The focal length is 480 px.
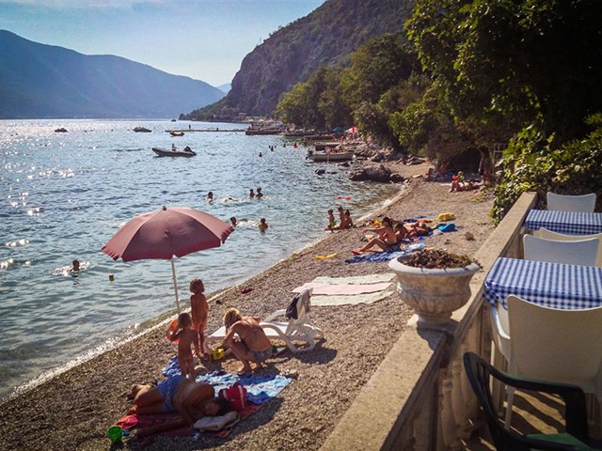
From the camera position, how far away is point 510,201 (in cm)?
920

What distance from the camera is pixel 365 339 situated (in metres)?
6.82

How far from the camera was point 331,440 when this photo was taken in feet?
6.72

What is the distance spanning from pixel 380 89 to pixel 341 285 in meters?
49.9

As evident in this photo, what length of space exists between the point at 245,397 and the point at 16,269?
49.8 feet

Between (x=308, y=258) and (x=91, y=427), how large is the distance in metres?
9.31

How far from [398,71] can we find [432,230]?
45578 millimetres

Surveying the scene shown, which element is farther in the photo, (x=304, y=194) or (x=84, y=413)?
(x=304, y=194)

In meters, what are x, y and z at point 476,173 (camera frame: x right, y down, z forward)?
(10.73, -3.19, 29.42)

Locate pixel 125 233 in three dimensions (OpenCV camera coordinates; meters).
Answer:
(-2.66, 0.12, 7.30)

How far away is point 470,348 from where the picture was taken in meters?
3.35

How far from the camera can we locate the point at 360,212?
2495 cm

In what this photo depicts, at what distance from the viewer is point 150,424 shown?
5973mm

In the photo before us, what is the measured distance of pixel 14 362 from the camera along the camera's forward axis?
1016 centimetres

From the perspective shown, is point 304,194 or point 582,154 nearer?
point 582,154

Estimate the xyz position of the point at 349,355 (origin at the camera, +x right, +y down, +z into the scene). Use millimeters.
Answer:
(647, 1740, 6422)

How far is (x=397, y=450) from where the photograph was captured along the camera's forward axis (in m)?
2.18

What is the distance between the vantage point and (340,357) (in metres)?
6.53

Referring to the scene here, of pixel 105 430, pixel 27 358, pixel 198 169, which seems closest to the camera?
pixel 105 430

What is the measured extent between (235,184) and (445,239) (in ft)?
91.2

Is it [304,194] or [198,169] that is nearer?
[304,194]

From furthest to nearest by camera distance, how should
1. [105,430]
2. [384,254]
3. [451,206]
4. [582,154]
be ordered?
1. [451,206]
2. [384,254]
3. [582,154]
4. [105,430]

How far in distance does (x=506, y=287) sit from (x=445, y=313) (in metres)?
0.82
